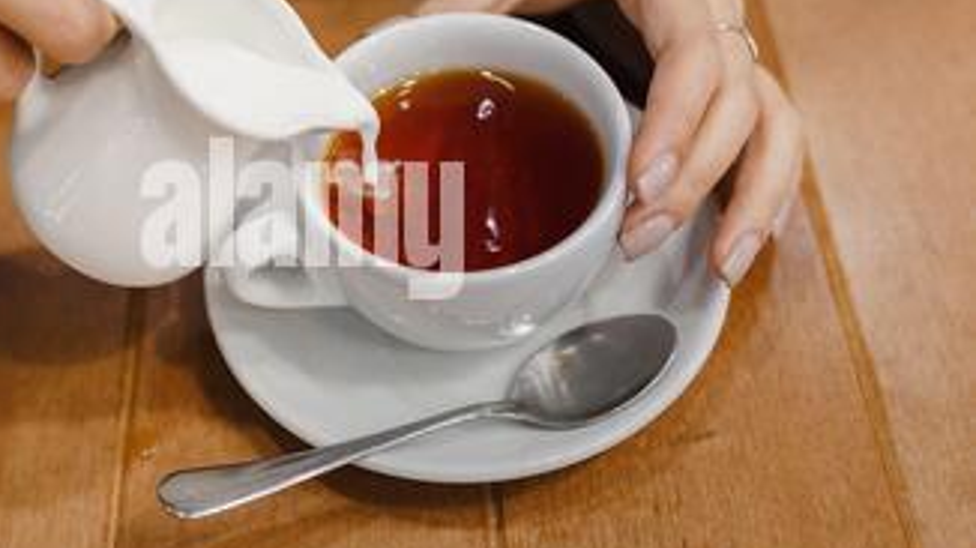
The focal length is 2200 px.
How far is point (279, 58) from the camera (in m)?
0.57
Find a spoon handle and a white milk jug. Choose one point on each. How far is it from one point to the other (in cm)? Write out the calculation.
Spoon handle: pixel (297, 468), depth ≈ 59.1 cm
White milk jug: pixel (169, 118), depth ≈ 55.1 cm
Offset across the image ≈ 9.7 cm
Depth offset = 59.1 - 55.1 = 4.0 cm
Total distance = sqrt(offset across the image^2 + depth offset^2) = sqrt(9.7^2 + 4.0^2) = 10.5 cm
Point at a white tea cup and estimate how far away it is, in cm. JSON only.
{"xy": [426, 288], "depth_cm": 57.8}
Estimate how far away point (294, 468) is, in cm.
59.1
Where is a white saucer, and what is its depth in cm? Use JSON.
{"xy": [414, 378], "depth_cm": 62.0}
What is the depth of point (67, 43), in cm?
54.8
